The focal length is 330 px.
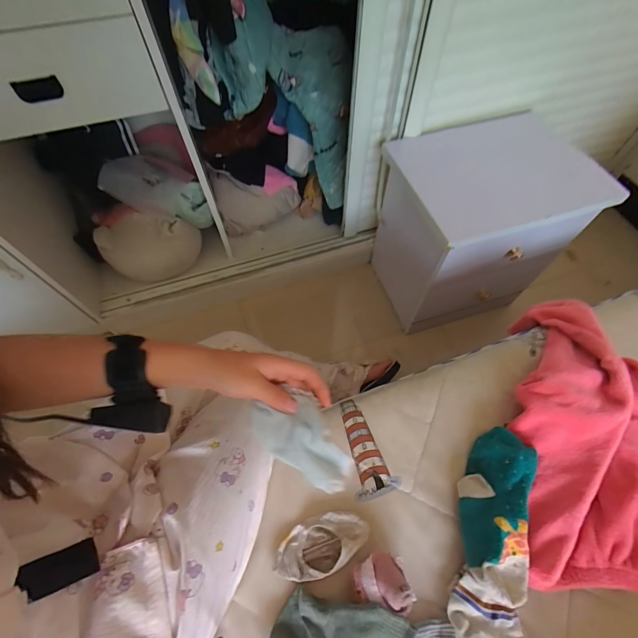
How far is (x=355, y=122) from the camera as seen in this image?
2.689 ft

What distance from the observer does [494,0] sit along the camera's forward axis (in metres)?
0.655

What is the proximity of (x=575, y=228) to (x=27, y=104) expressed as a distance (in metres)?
1.137

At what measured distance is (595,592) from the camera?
42.6 cm

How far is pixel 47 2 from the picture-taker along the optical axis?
1.608 ft

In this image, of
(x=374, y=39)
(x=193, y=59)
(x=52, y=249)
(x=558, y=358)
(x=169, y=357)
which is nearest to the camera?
(x=169, y=357)

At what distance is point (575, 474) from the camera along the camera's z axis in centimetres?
45.7

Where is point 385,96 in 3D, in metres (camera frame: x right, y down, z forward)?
(0.153, -0.507, 0.762)

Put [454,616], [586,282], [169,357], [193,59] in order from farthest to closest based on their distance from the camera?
[586,282] > [193,59] > [454,616] > [169,357]

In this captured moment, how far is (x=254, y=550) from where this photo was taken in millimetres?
447

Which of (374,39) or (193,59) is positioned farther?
(193,59)

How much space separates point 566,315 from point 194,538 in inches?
25.94

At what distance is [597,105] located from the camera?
972 millimetres

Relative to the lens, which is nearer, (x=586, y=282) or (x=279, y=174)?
(x=279, y=174)

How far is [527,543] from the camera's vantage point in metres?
0.405

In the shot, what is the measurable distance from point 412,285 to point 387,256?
129 mm

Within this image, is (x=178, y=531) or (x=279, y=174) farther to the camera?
(x=279, y=174)

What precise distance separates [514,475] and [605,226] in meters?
1.340

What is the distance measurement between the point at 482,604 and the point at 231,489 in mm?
337

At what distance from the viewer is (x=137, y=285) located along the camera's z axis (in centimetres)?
101.0

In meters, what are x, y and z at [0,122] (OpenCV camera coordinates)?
(-0.558, -0.345, 0.585)

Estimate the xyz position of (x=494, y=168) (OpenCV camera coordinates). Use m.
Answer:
(0.412, -0.353, 0.781)

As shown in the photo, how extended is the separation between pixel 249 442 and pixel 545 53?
1.044 meters
